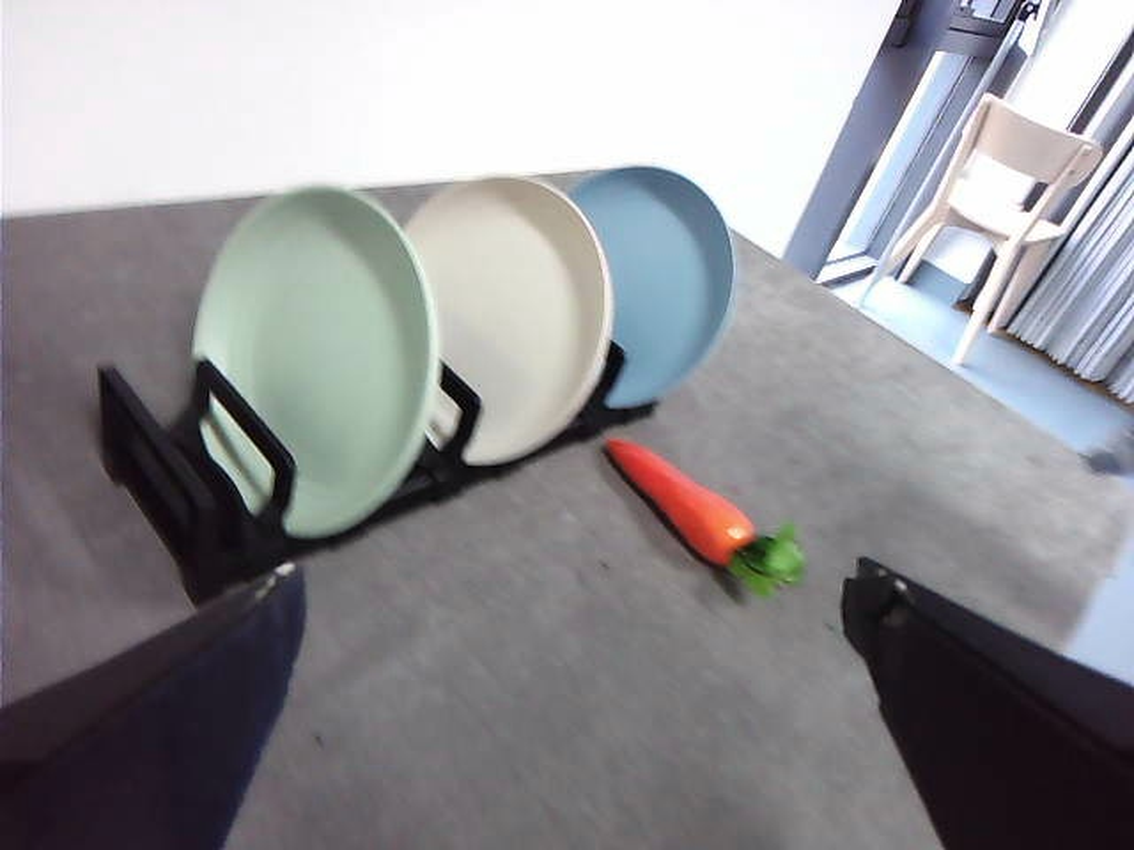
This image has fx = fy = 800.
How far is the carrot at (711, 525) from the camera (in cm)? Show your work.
True size ~ 14.4 cm
Endpoints: (629, 481), (801, 573)
Size in the image = sqrt((801 - 629)**2 + (573 - 481)**2) = 195 px
Distance from the camera = focal length * true size / size in the image = 800 * 14.4 / 195 = 59.1 cm
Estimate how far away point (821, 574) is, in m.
0.61
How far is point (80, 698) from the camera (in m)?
0.09
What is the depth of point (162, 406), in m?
0.55
